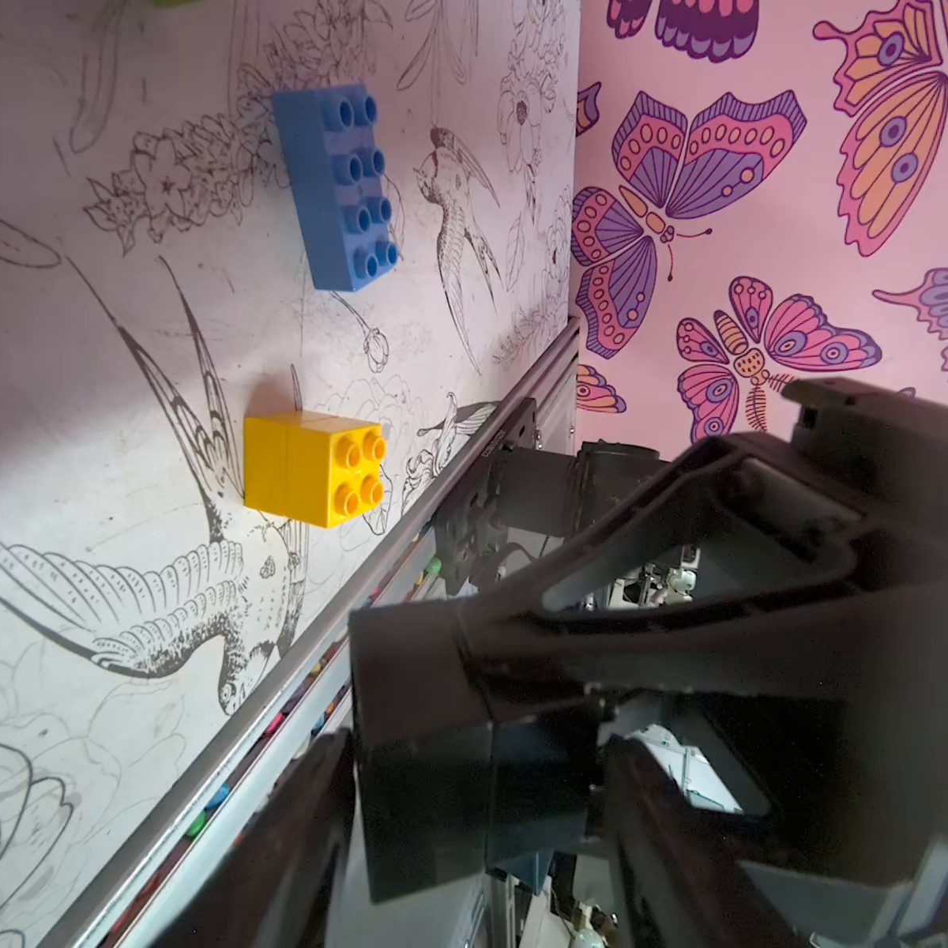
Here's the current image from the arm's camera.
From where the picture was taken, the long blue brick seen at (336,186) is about 190 millimeters away.
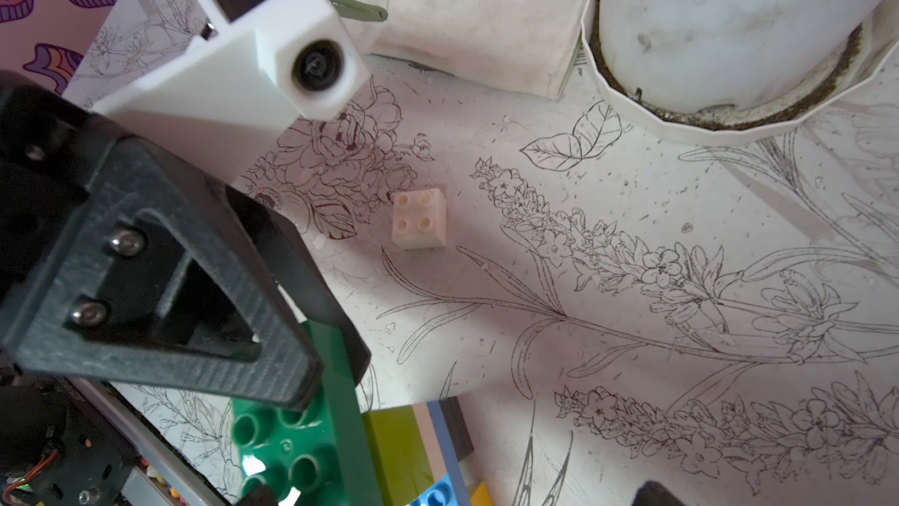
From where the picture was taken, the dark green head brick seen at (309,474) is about 102 millimeters away.
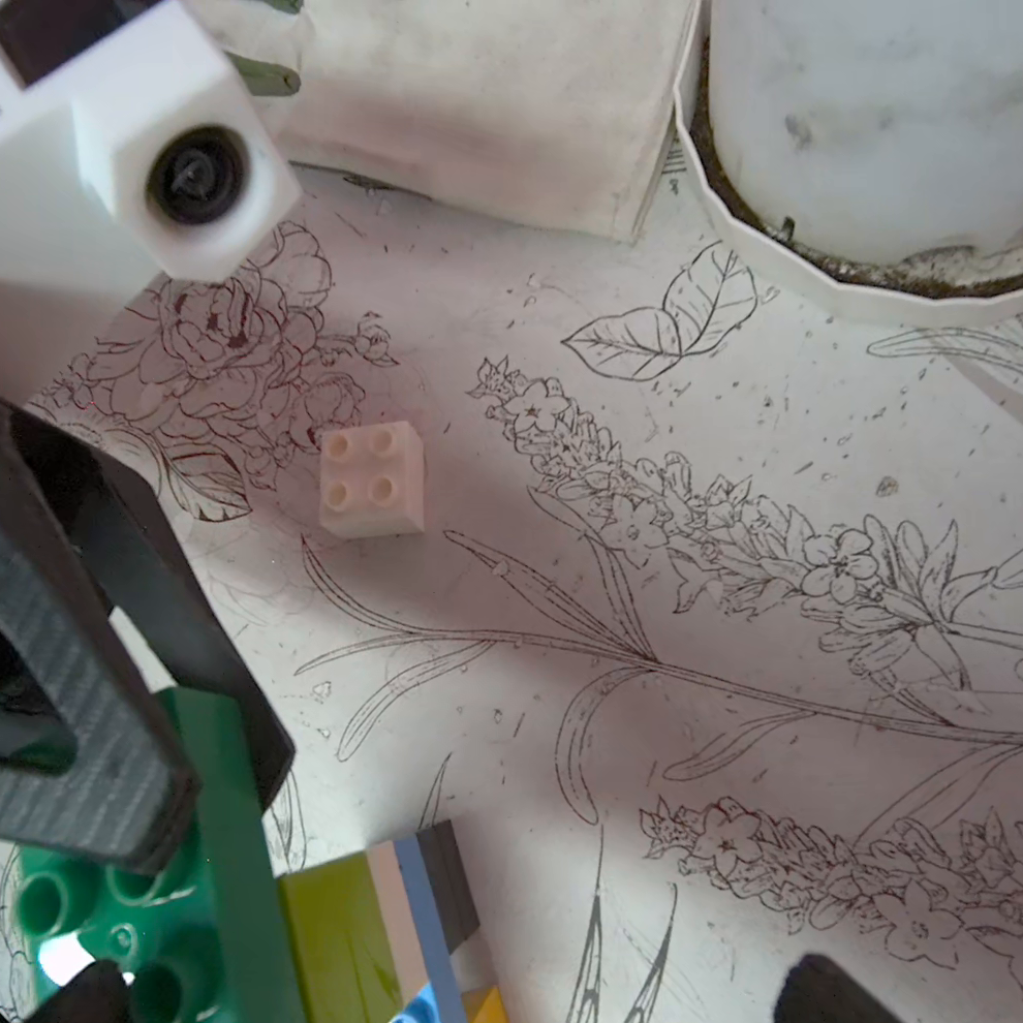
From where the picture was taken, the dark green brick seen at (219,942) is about 97 millimeters away.
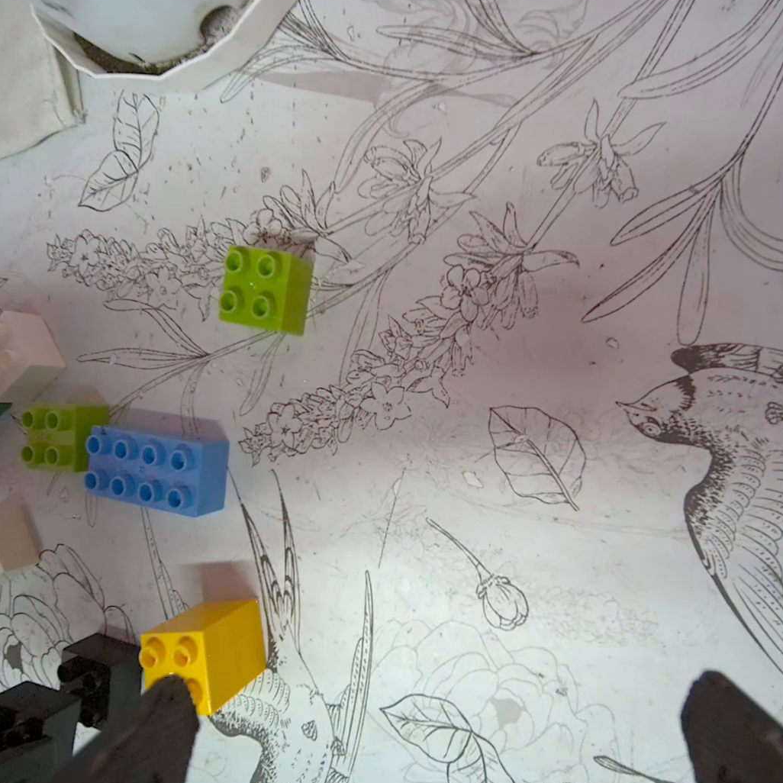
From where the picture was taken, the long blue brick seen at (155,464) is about 233 millimeters away.
